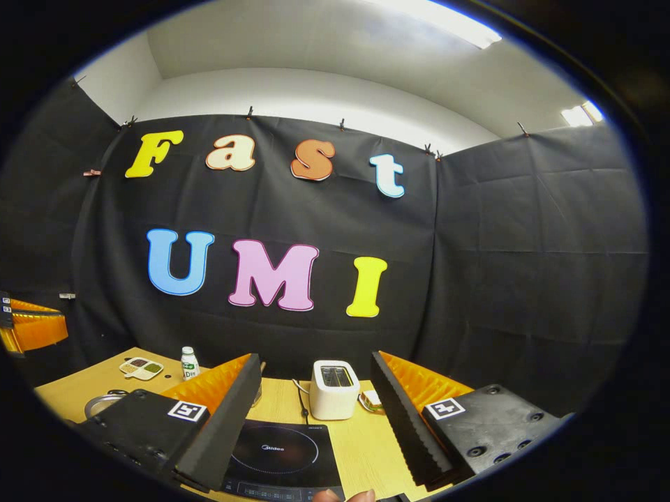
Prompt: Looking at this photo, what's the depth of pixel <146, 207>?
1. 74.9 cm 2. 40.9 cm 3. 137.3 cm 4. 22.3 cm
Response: 1.

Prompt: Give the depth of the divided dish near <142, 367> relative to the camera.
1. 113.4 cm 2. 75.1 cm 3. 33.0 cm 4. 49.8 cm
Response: 4.

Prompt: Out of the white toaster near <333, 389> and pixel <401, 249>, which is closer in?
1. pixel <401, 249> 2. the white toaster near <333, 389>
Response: 2.

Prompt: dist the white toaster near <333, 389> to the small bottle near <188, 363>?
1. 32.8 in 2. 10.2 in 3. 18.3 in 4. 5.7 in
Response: 3.

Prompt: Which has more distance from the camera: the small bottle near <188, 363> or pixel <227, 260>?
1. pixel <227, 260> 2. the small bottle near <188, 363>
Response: 1.

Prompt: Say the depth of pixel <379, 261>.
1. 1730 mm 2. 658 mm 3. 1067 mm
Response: 3.

